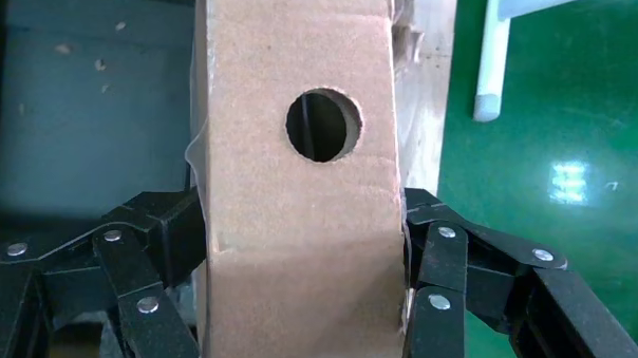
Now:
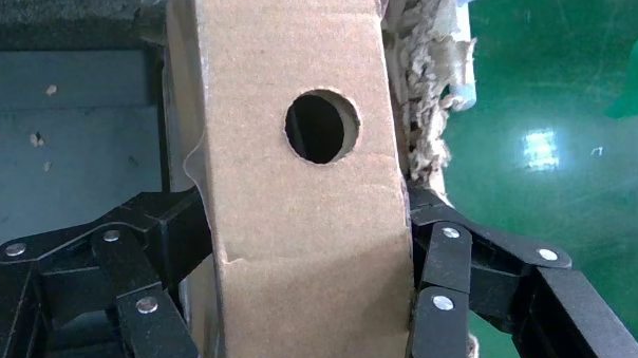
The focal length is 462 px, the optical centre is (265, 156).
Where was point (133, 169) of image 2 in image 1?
[171, 105]
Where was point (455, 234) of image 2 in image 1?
on the gripper
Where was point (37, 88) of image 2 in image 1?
[109, 22]
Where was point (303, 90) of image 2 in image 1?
moved
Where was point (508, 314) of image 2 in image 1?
on the gripper
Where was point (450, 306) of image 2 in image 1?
on the gripper
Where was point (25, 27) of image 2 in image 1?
out of view
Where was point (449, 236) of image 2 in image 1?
on the gripper
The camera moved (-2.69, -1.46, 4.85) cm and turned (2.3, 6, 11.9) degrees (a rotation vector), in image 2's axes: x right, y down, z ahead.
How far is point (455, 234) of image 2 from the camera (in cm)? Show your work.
Same point in image 1: it moves with the camera, so can't triangulate
Depth by eye ≈ 11.3 cm
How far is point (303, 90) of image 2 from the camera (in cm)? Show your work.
Same point in image 1: it moved, so can't triangulate
Depth by eye ≈ 11.7 cm
